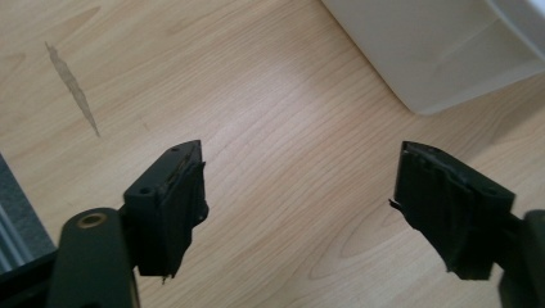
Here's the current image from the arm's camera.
(1) Where along the depth axis is point <84, 27>, counting from the camera? Report lengths in centimetres.
Solution: 22.7cm or so.
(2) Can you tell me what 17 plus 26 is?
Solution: 17 plus 26 is 43.
(3) How far does the camera sit from the box located at <437, 51>? Report lengths in centimetres.
Solution: Maybe 15.3cm.
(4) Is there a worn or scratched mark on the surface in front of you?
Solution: Yes, there is a greyish mark on the wood-look surface.
(5) Depth to point <528, 87>, please. Report lengths in centimetres.
Solution: Roughly 22.1cm.
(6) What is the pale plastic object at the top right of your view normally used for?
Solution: Holding or storing things
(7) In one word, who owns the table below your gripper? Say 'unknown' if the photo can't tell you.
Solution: Unknown
(8) depth from camera for point <436, 46>
Report lengths in centimetres.
Solution: About 15.2cm.
